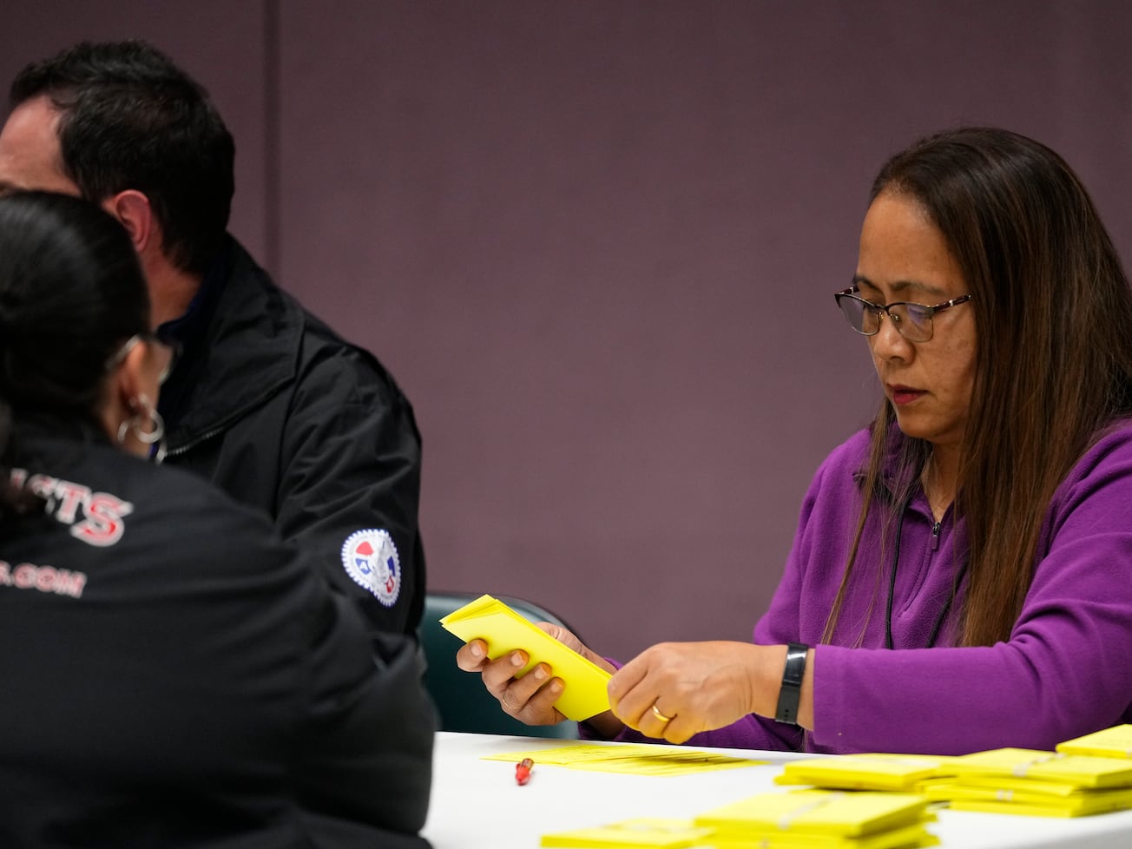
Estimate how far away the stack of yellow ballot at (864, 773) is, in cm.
421.6
